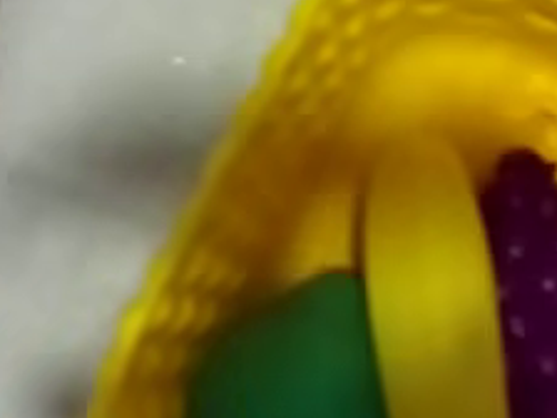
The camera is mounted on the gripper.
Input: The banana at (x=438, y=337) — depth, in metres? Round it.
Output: 0.25
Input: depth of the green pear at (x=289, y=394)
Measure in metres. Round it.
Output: 0.26
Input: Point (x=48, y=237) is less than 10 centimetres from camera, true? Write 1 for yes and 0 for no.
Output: 0
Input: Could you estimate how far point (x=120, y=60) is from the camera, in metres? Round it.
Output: 0.33
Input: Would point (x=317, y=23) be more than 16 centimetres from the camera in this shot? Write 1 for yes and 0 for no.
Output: 1
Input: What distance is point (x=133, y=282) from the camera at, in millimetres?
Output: 321
